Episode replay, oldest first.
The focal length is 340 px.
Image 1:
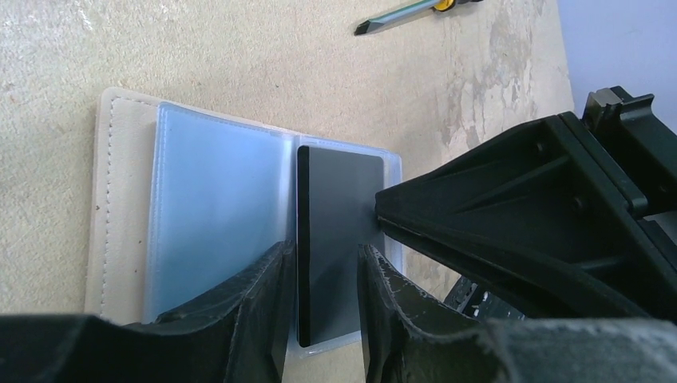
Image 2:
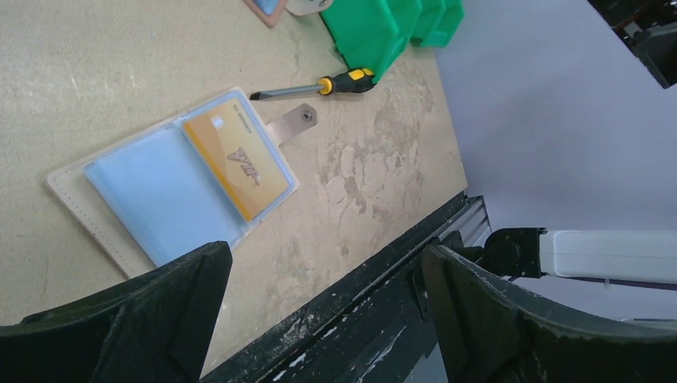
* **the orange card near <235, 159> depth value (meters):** 0.264
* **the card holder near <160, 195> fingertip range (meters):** 0.130
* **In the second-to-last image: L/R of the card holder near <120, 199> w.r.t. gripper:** left
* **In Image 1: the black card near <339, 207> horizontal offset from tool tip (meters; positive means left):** -0.006
